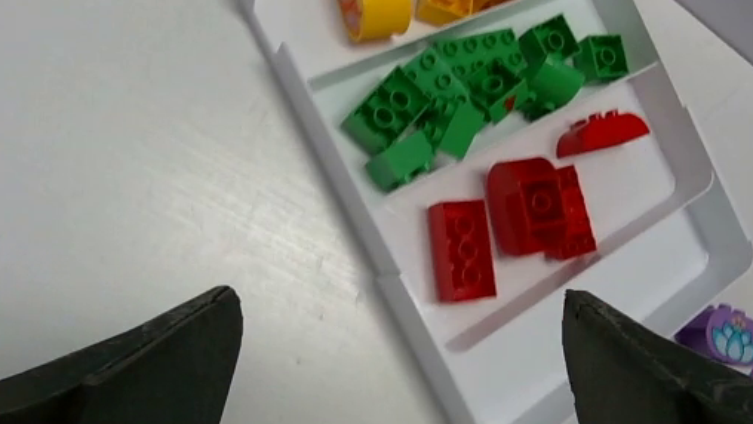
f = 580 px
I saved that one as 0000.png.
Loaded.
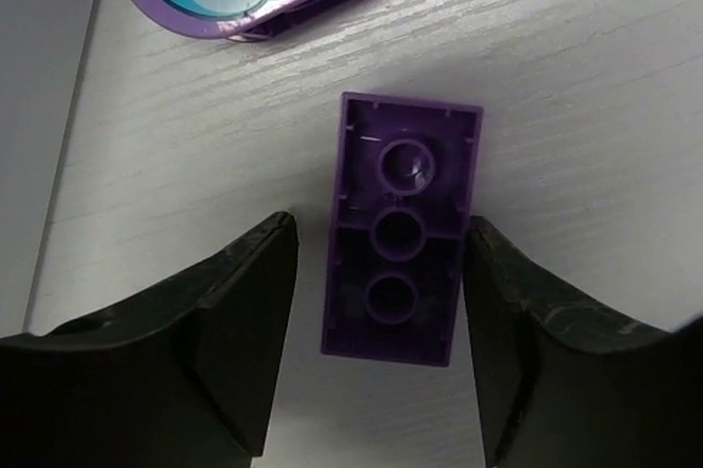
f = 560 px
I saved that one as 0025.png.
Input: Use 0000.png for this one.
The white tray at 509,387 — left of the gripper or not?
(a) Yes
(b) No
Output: b
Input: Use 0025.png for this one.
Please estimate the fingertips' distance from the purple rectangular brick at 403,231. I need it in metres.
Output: 0.018 m
